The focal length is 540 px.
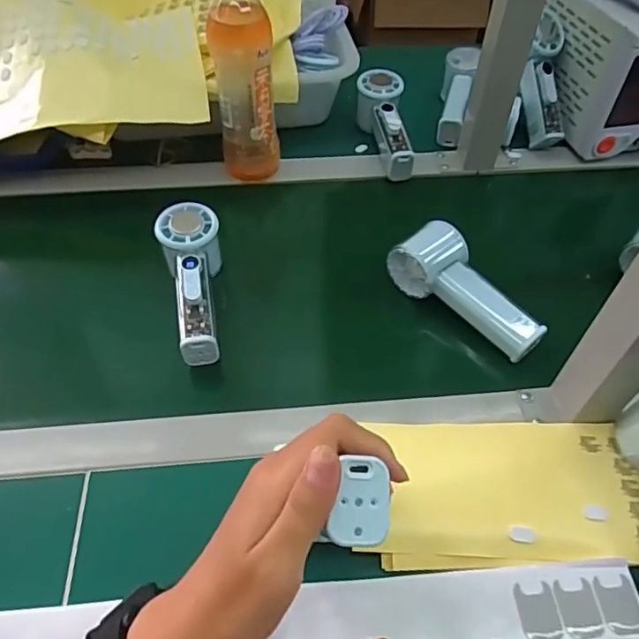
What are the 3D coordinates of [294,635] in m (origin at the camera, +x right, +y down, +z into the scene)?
(-0.015, 0.194, 0.330)

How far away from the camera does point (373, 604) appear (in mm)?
345

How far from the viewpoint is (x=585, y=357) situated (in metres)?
0.404

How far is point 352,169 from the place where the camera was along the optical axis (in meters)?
0.655

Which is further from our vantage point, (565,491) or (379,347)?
(379,347)

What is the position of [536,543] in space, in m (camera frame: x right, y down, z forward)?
(0.149, 0.154, 0.371)

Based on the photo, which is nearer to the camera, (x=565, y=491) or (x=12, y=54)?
(x=565, y=491)

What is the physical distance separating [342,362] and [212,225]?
747 millimetres

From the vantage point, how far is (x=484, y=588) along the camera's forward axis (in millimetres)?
351

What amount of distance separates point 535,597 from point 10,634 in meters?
0.329

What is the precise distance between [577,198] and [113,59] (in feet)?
1.919

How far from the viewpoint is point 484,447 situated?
0.419 meters

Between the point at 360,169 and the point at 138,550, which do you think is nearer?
the point at 138,550

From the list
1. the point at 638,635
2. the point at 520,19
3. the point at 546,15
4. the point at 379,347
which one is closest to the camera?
the point at 638,635

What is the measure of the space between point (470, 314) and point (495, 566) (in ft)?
0.693

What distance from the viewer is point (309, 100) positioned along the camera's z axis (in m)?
0.650

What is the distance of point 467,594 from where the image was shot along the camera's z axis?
348 millimetres

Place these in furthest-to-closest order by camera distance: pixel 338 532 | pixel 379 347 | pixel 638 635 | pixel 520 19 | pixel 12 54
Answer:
pixel 379 347 > pixel 12 54 > pixel 520 19 > pixel 638 635 > pixel 338 532

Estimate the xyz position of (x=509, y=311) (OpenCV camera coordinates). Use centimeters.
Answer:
(16.9, -0.7, 47.8)

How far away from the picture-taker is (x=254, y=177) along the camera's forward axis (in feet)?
2.032

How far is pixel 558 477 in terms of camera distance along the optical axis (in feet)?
1.319

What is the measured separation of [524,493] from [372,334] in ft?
2.337

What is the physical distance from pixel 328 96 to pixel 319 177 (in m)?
0.107
